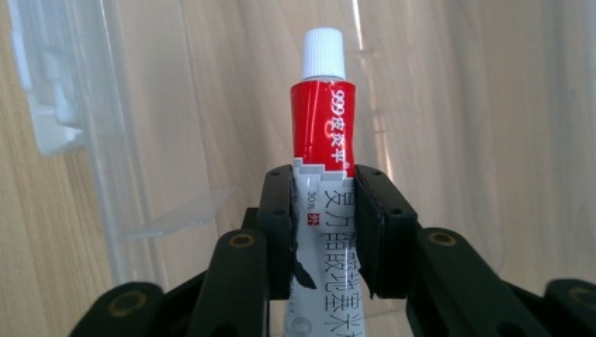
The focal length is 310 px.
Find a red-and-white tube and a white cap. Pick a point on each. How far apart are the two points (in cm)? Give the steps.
Red-and-white tube: at (324, 313), depth ≈ 9.1 cm
White cap: at (324, 65), depth ≈ 9.5 cm
Difference across the image ≈ 7.5 cm
Depth difference = 9.5 - 9.1 = 0.4 cm
Straight-line distance = √(difference across the image² + depth difference²) = √(7.5² + 0.4²) = 7.5 cm
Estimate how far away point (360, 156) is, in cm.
17.9
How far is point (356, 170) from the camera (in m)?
0.101
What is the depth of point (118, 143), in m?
0.165
